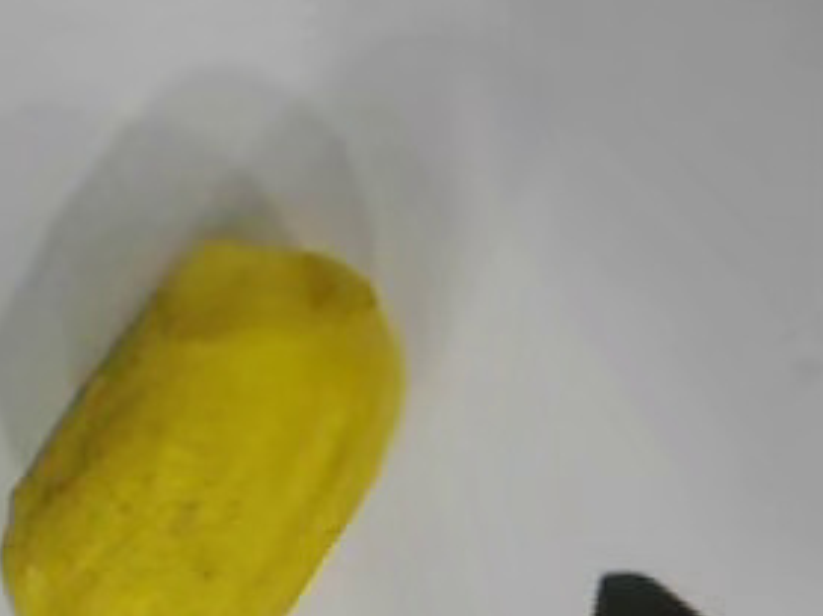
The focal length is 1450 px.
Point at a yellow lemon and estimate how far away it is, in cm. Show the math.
Location: (199, 475)
Edge pixels: (85, 389), (326, 550)
Size in pixels = sqrt((326 - 85)^2 + (550 - 389)^2) = 290 px
True size: about 4.1 cm
Depth = focal length * true size / size in pixels = 1450 * 4.1 / 290 = 20.5 cm
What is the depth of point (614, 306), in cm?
23.2
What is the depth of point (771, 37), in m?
0.221
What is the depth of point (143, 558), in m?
0.194
